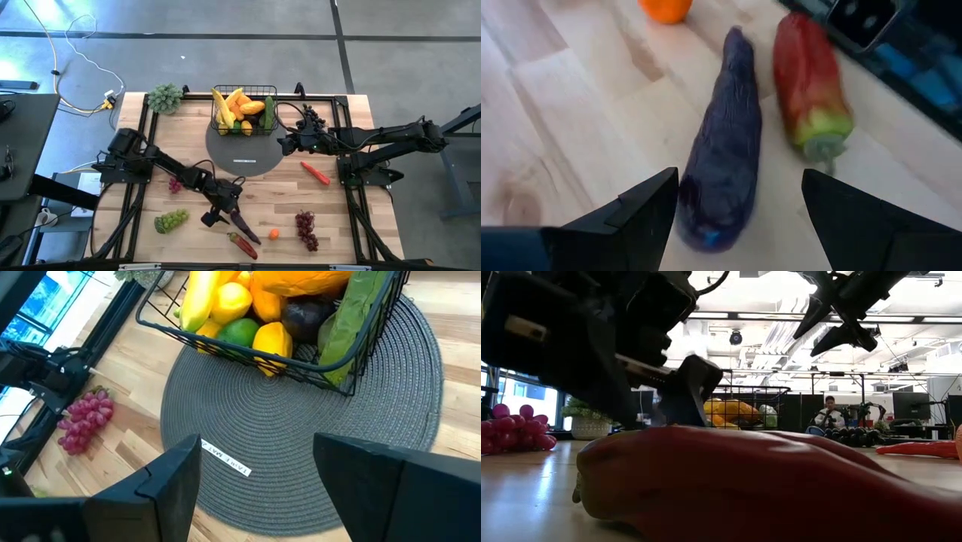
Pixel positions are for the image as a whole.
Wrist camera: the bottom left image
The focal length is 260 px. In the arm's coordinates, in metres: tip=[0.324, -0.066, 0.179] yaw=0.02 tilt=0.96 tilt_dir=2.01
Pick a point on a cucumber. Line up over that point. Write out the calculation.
Cucumber: at (357, 311)
Where the gripper would land: (343, 495)
Offset right in the picture: about 0.055 m
Offset up in the picture: about 0.145 m
Picture right, in the arm's axes = (cos(yaw), sin(yaw)) = (cos(0.02), sin(0.02)) = (1.000, 0.020)
Picture up, in the arm's axes = (-sin(yaw), cos(yaw)) = (-0.020, 1.000)
Move = offset right * picture right + offset up * picture up = 0.055 * (1.000, 0.020) + 0.145 * (-0.020, 1.000) = (0.052, 0.146) m
Goal = tip + move = (0.324, -0.066) + (0.052, 0.146) = (0.376, 0.080) m
Distance to move = sqrt(0.052^2 + 0.146^2) = 0.155 m
Already lined up (within 0.02 m)? 0.155 >= 0.02, so no
